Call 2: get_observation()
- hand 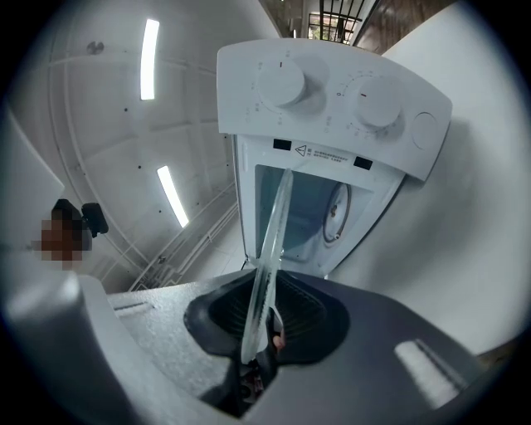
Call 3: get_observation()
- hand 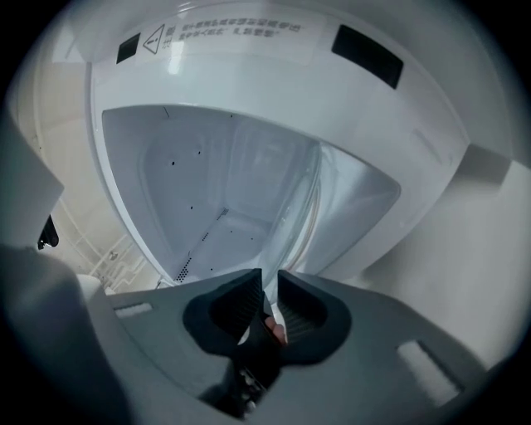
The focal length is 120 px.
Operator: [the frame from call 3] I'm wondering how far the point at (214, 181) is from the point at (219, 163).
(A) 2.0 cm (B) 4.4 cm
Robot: B
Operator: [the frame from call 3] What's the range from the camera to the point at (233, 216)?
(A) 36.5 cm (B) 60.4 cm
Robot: A
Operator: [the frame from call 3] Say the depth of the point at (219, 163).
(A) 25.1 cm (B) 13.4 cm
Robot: A
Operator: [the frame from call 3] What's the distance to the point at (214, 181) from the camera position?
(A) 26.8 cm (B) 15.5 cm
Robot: A
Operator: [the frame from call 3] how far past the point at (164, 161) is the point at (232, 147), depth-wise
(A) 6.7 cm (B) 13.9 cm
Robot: B
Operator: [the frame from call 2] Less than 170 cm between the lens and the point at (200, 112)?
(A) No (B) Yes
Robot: A
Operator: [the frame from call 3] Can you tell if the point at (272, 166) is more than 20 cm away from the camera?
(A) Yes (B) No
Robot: A
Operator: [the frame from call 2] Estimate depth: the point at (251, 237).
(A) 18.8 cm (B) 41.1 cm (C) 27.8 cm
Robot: C
